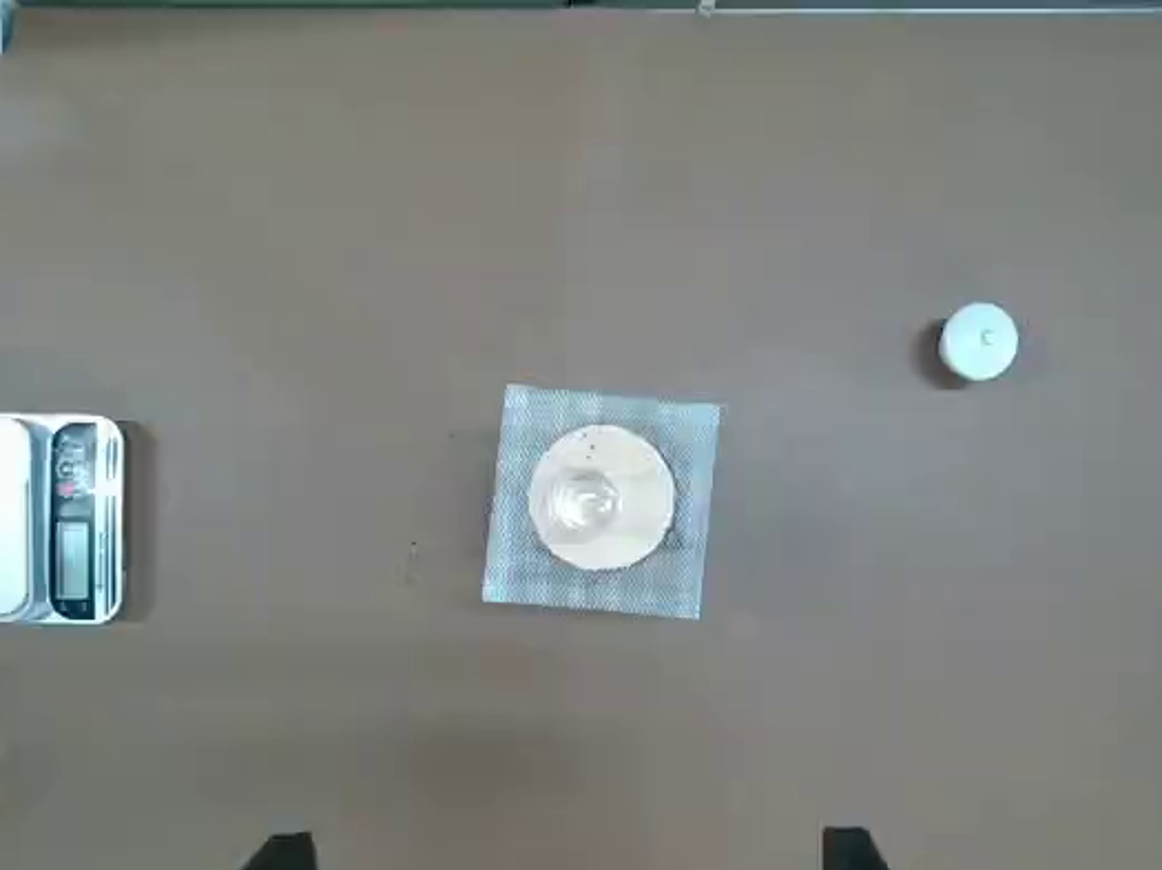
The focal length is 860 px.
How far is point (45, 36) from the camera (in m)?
0.62
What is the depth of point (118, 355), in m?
0.62
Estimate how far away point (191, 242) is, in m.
0.62
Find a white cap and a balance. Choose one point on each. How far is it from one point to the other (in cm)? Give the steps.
White cap: pixel (979, 333), depth ≈ 58.1 cm
Balance: pixel (18, 492), depth ≈ 59.0 cm
Offset in the image plane ≈ 67.1 cm
Depth offset = 59.0 - 58.1 = 0.9 cm
Distance = √(offset in the image plane² + depth offset²) = √(67.1² + 0.9²) = 67.1 cm
